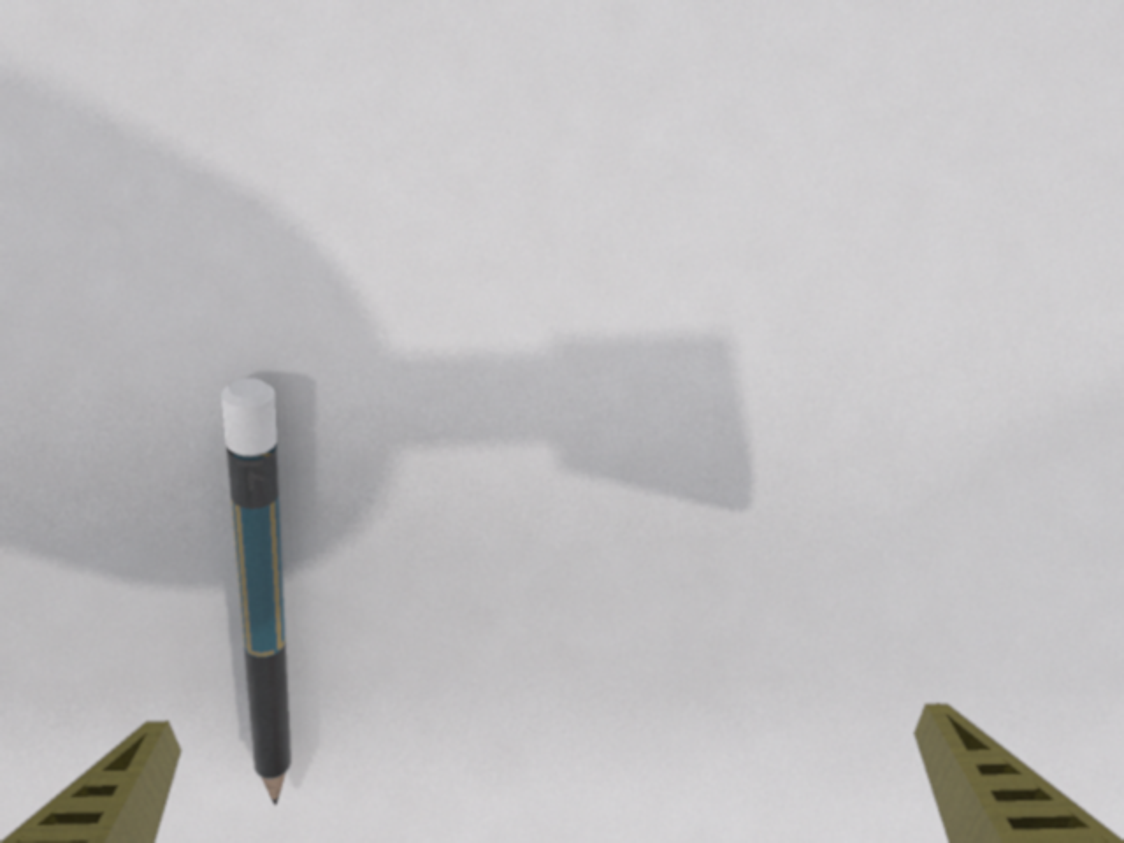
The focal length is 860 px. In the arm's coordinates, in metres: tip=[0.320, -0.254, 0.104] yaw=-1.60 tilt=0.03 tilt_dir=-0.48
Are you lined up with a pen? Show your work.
Pen: pixel (259, 571)
Going straight down, the gripper lands at: (545, 564)
Offset right in the picture ≈ -0.047 m
Offset up in the picture ≈ 0.008 m
Picture right, in the arm's axes = (cos(yaw), sin(yaw)) = (cos(-1.60), sin(-1.60)) = (-0.029, -1.000)
Picture up, in the arm's axes = (-sin(yaw), cos(yaw)) = (1.000, -0.029)
Move = offset right × picture right + offset up × picture up = -0.047 × (-0.029, -1.000) + 0.008 × (1.000, -0.029) = (0.009, 0.047) m
Target = tip + move = (0.320, -0.254) + (0.009, 0.047) = (0.329, -0.207) m
Distance to move = √(0.009² + 0.047²) = 0.048 m
Lined up (within 0.02 m)? 0.048 ≥ 0.02, so no
